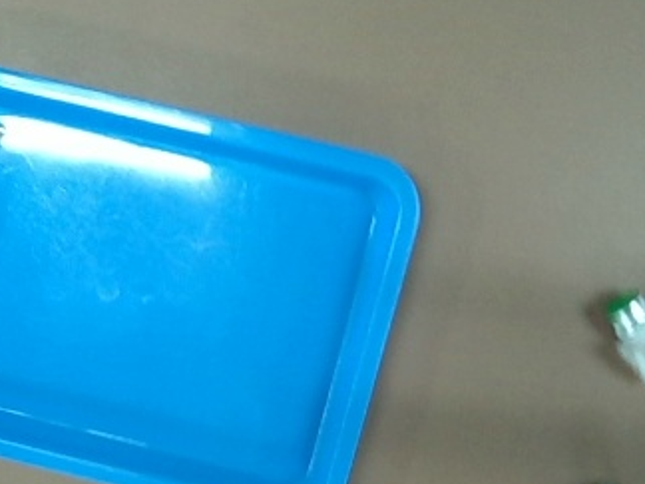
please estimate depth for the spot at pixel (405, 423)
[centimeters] 55.6 cm.
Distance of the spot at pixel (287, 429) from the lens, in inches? 21.7 in.
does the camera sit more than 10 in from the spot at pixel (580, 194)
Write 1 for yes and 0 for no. 1
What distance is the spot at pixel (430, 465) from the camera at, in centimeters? 55.9 cm.
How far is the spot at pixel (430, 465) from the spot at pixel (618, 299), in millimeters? 173 mm.
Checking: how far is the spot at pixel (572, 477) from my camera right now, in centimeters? 56.5 cm.
